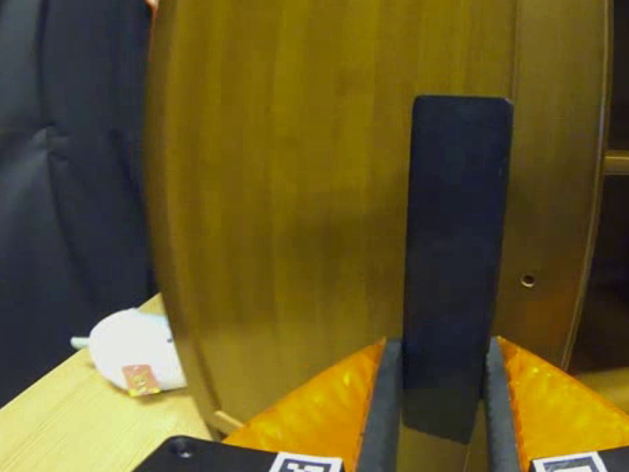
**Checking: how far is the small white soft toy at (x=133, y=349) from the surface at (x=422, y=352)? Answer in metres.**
0.472m

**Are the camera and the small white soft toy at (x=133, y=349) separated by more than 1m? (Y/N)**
N

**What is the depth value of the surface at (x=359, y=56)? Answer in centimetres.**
16.7cm

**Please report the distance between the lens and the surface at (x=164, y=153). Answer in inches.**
10.6in

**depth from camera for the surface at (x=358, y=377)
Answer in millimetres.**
125mm

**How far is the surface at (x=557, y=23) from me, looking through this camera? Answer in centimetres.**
11.3cm

